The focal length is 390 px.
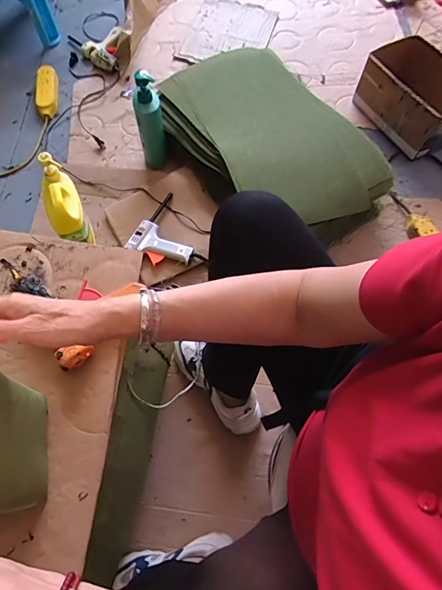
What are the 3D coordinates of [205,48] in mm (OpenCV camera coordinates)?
(-57, -800, 1322)

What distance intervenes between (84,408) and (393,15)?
1.601m

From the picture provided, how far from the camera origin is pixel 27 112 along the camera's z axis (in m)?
1.161

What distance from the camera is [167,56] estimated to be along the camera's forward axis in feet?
4.277

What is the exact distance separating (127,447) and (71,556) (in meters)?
0.325

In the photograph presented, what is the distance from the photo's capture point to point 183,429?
82.3 centimetres

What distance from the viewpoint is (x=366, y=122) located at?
3.998ft

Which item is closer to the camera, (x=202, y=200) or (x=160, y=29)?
(x=202, y=200)

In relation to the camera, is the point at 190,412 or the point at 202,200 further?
the point at 202,200

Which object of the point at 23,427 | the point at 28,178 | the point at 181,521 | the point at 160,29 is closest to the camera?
the point at 23,427

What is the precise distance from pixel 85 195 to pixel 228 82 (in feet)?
1.534

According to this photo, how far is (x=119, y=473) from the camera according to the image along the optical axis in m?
0.750

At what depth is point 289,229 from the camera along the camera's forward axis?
54.9cm

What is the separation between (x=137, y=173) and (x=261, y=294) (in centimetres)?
78.8

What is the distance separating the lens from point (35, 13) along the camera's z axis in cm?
122.3

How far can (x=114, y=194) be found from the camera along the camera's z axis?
106.1cm

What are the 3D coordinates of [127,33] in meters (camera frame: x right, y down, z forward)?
(-0.286, -0.783, 1.204)

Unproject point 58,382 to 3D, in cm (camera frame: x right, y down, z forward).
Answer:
(-22.8, 12.4, 52.2)

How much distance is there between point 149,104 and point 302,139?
36.8 cm

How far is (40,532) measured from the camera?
0.452 m

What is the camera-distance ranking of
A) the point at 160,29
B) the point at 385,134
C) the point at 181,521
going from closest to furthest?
the point at 181,521
the point at 385,134
the point at 160,29

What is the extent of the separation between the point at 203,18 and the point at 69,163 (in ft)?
2.306

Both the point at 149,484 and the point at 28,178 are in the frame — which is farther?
the point at 28,178
